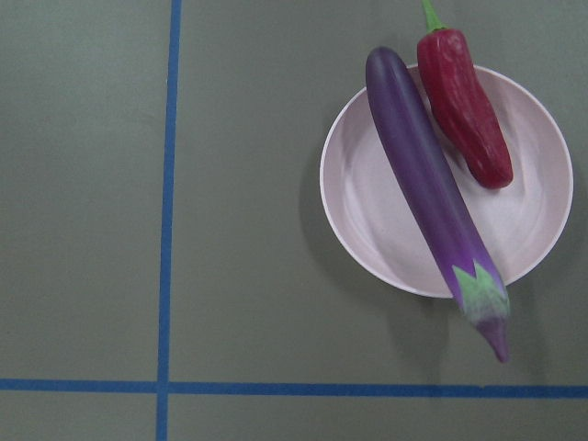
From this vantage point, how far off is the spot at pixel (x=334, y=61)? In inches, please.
I'd estimate 16.0 inches.
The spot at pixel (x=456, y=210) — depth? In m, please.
Around 0.318 meters.
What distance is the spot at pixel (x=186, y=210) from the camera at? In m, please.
The camera is 0.400 meters from the spot at pixel (x=186, y=210).
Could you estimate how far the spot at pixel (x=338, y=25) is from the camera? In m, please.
Around 0.413 meters.
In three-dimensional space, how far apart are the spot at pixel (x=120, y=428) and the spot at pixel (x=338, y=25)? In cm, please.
Best guess: 42.3 centimeters.
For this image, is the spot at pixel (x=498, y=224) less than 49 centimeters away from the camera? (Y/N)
Y
